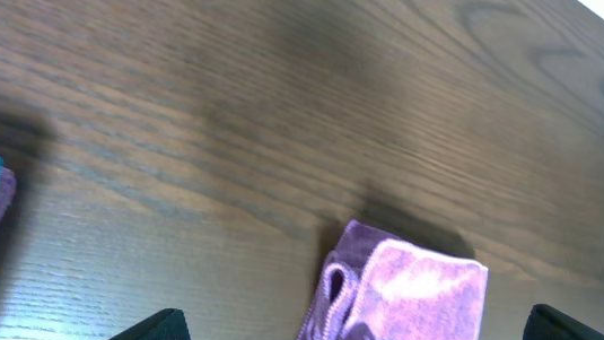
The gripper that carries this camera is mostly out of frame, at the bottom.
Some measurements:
* **distance, fingertips to the purple cloth @ x=3, y=192:** 19.2 cm
